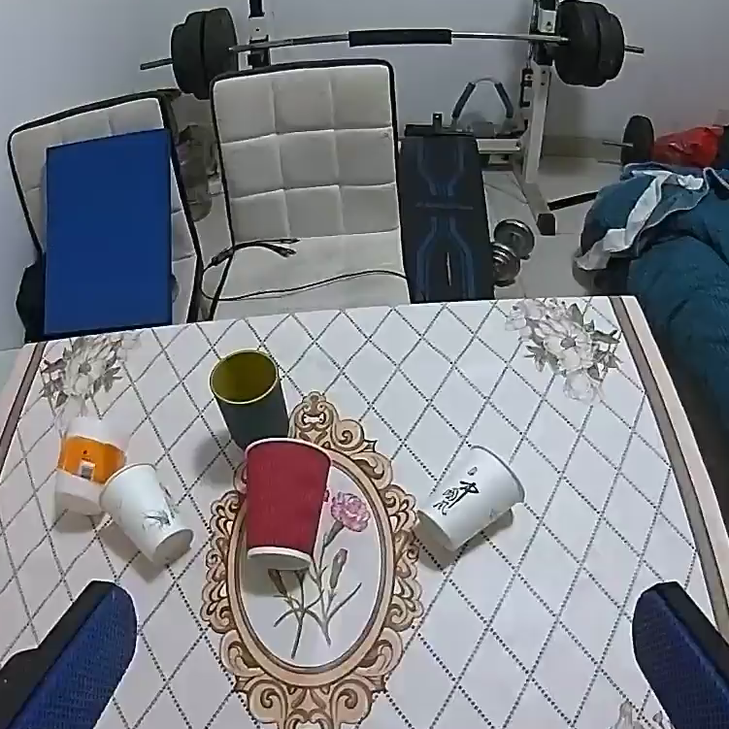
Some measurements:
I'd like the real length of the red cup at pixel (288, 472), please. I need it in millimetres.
127 millimetres
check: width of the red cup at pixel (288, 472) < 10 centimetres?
yes
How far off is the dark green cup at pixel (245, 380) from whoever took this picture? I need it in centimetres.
63 centimetres
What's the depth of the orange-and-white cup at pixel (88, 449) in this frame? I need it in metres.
0.60 metres
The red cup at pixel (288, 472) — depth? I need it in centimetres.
57 centimetres
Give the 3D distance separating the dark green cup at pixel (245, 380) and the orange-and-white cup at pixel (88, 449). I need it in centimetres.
19 centimetres
